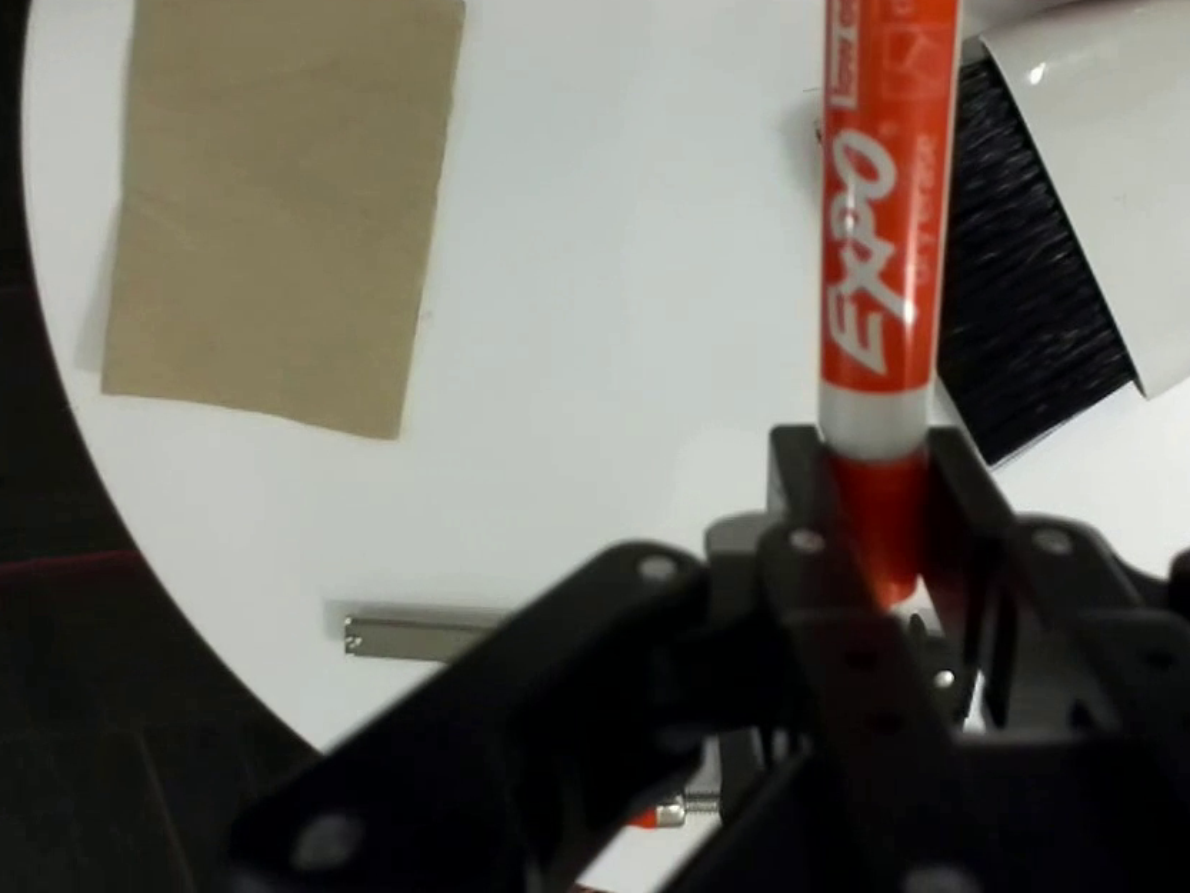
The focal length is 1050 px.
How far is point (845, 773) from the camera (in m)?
0.081
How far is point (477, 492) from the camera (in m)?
0.414
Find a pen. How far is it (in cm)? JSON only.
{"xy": [896, 190], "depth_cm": 13.9}
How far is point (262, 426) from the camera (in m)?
0.400
